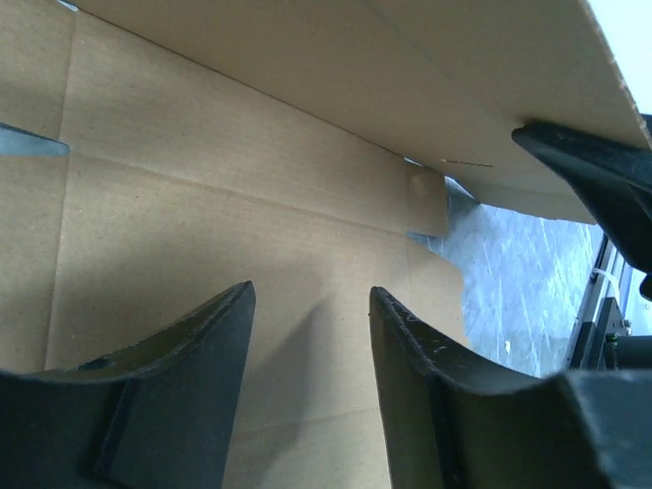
what depth is the spot at x=70, y=230 at
Approx. 120 millimetres
From the camera, how far is the spot at x=409, y=120?
Approx. 163 millimetres
closer one? the spot at x=274, y=98 / the spot at x=622, y=275
The spot at x=274, y=98
The spot at x=297, y=140 closer than the spot at x=223, y=252?
No
Along the viewing direction, how far away is the spot at x=510, y=350?
Approx. 299 millimetres
How far do you reckon the spot at x=274, y=98 is from the spot at x=409, y=120?
Approx. 66 millimetres
